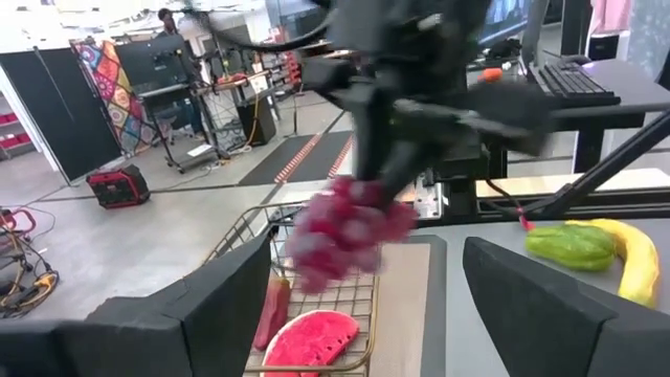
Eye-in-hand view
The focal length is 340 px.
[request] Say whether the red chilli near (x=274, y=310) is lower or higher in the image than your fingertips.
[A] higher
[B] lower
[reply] B
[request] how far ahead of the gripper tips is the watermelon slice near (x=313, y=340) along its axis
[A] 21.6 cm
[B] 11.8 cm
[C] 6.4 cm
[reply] A
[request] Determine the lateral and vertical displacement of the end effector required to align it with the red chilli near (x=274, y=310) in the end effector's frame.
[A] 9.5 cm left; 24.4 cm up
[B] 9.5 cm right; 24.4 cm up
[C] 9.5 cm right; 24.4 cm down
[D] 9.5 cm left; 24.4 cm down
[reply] D
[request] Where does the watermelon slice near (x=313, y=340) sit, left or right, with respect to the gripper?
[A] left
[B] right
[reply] A
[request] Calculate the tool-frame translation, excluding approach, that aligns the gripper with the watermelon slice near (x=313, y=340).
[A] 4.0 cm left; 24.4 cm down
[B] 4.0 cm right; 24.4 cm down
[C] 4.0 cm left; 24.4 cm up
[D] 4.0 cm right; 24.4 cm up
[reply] A
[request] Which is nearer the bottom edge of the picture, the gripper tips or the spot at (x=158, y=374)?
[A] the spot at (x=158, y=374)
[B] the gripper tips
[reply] A
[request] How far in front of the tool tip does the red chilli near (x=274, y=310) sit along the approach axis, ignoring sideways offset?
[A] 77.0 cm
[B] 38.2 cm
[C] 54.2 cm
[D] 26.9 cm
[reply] D
